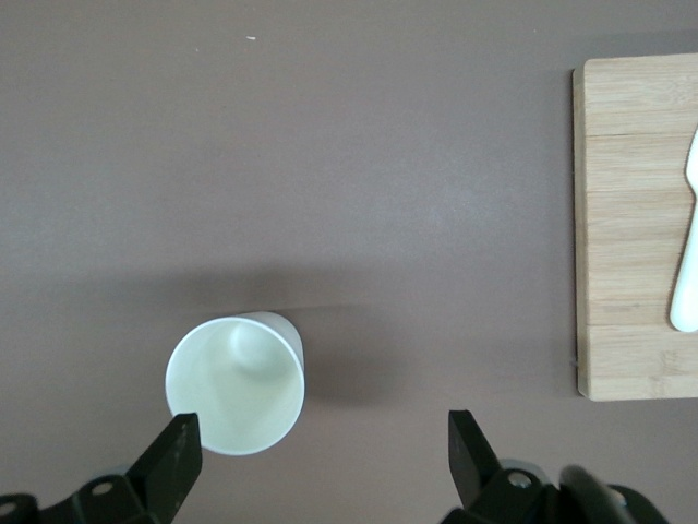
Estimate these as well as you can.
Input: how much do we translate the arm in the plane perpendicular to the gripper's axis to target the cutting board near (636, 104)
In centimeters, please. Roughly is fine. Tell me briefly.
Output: 21 cm to the right and 15 cm up.
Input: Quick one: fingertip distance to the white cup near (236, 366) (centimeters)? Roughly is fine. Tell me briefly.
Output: Roughly 16 cm.
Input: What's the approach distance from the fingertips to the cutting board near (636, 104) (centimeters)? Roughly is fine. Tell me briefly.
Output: The cutting board near (636, 104) is 14 cm ahead.
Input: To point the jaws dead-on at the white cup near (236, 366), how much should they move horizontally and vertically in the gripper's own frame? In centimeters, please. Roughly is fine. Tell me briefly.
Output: Shift 7 cm to the left and 3 cm down.
